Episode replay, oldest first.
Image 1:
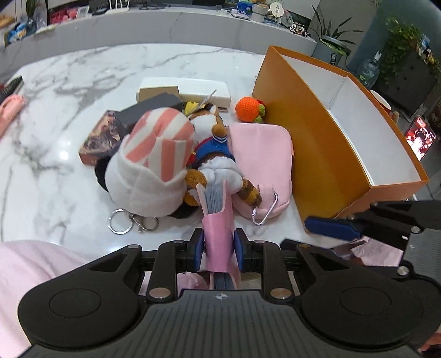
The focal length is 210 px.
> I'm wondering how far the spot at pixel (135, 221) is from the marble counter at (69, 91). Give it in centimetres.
33.5 cm.
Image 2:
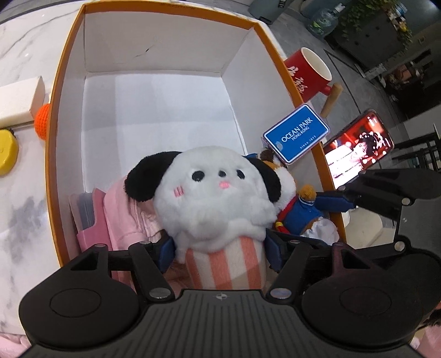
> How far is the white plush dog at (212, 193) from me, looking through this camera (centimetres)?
11.0 cm.
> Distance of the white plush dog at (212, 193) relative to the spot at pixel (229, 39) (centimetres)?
22.2 cm.
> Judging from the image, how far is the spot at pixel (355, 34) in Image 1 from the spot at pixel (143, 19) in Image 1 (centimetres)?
215.0 cm.
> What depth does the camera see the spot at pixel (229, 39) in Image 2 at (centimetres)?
22.1 cm.
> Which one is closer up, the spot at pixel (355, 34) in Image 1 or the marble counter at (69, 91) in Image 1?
The marble counter at (69, 91) in Image 1.
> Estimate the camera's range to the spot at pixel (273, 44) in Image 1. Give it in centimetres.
150.0 cm.
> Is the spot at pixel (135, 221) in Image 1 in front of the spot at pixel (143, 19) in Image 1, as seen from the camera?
Yes.
